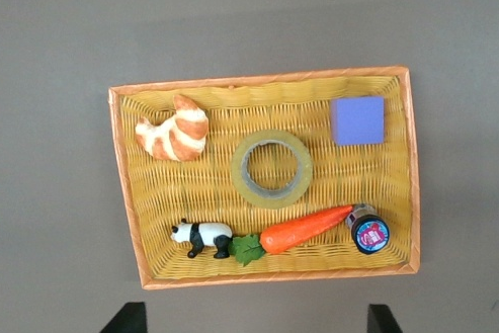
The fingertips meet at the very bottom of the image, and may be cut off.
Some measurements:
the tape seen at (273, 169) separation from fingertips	42.8 centimetres
